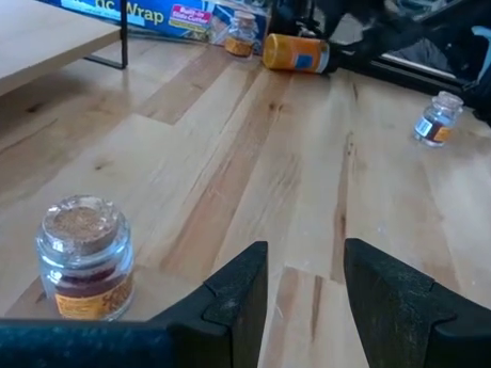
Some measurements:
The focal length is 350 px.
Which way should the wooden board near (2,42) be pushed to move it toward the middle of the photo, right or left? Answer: right
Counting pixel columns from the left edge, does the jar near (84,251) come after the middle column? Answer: no
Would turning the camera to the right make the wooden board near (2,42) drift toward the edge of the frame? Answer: yes
